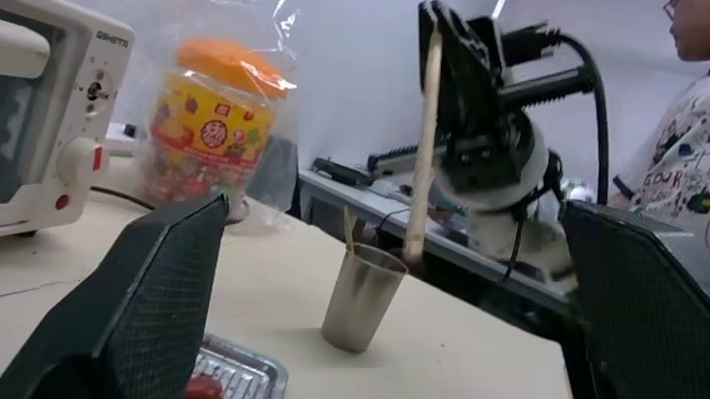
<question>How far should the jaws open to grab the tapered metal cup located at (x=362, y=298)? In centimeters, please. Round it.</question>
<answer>5 centimeters</answer>
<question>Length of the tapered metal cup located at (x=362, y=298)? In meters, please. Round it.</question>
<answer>0.10 meters</answer>
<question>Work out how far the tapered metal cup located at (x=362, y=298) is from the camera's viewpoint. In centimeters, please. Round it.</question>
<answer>43 centimeters</answer>
